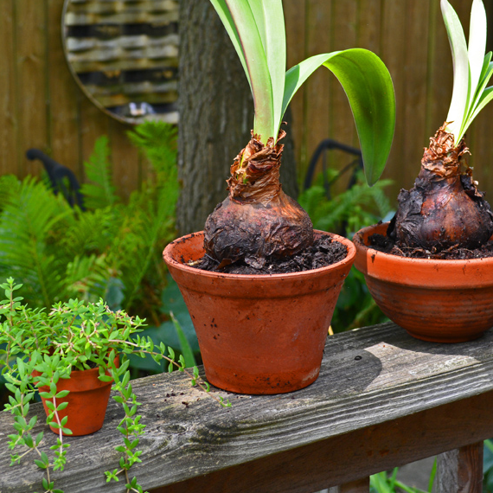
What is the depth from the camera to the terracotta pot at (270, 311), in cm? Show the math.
Edge pixels: (163, 257), (354, 257)
Physical size parallel to the image plane ~ 22.2 cm
Apparent size = 354 - 163 = 191 px
Focal length ~ 740 px
Distance = focal length * physical size / apparent size = 740 * 22.2 / 191 = 86.0 cm
